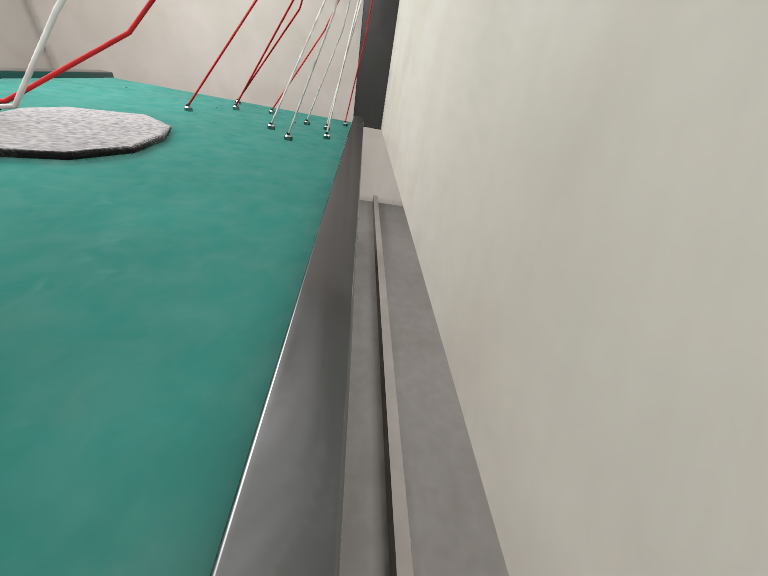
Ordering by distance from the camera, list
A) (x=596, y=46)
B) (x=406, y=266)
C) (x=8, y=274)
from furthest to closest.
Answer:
(x=406, y=266), (x=8, y=274), (x=596, y=46)

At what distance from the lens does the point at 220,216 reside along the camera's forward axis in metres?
0.397

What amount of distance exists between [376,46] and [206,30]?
1.363 metres

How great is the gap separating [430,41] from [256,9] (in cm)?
211.1

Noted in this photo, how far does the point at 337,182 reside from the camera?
51.0cm

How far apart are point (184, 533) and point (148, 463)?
0.045 metres

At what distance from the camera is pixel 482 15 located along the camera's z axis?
1.035 ft

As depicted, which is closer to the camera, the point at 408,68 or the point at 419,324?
the point at 408,68

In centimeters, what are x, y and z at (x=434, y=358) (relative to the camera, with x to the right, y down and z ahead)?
(22.3, 31.2, 125.1)

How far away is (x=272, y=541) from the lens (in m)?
0.118

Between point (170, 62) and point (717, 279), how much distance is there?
9.837 feet

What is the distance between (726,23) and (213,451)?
0.296 metres

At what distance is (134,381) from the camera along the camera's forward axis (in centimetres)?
19.2

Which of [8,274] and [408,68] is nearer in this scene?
[8,274]

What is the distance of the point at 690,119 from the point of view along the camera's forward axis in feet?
0.346

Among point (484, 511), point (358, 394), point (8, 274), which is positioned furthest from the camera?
point (358, 394)

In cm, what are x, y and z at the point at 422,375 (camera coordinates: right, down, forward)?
(15.9, 36.0, 116.6)

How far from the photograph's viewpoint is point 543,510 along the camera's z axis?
15.5 cm

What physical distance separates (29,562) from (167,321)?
14.9 centimetres

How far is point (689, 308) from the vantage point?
0.327ft

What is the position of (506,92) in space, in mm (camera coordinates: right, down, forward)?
(106, -169, 244)

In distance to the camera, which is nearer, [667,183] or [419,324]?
[667,183]

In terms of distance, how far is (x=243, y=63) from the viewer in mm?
2047
